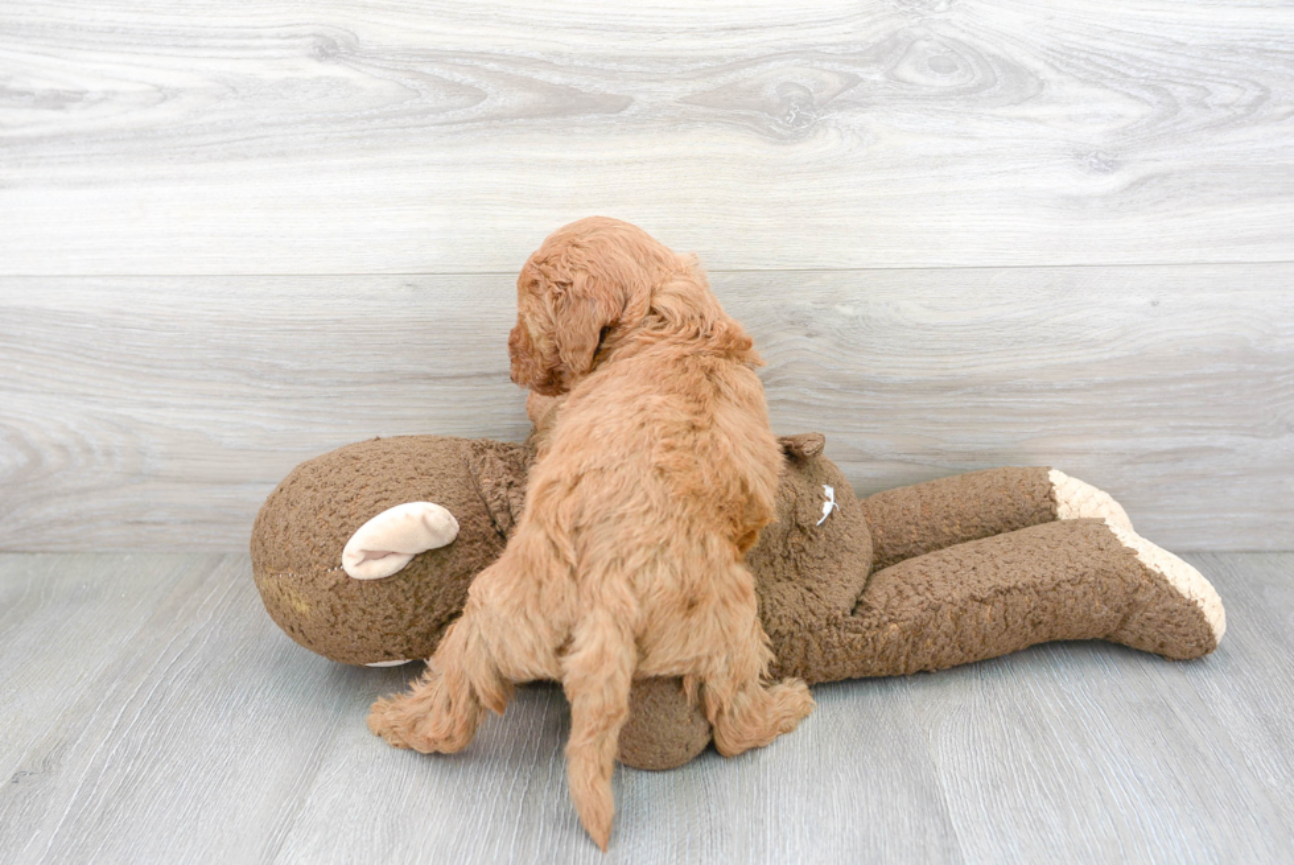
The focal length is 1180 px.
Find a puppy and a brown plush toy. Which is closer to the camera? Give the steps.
Puppy: pixel (622, 519), depth ≈ 63.4 cm
Brown plush toy: pixel (812, 571), depth ≈ 77.3 cm
Compare the depths: 63.4 < 77.3
Closer to the camera: puppy
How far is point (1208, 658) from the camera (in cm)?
80.0
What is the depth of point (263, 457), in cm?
92.1
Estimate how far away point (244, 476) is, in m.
0.930
